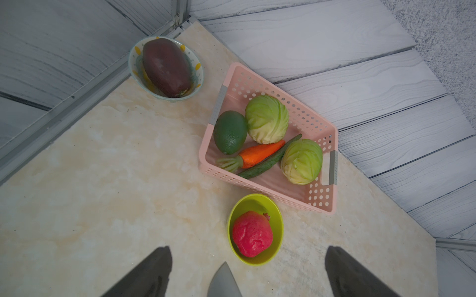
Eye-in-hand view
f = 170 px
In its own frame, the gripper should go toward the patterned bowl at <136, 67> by 7 inches to the left and 3 inches up.
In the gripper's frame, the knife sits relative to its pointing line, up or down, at 9 inches down.
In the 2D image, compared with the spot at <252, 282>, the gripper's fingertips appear higher.
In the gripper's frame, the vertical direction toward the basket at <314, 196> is down.
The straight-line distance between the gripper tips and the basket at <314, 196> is 13 inches.
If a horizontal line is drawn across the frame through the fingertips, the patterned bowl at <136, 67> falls above it.
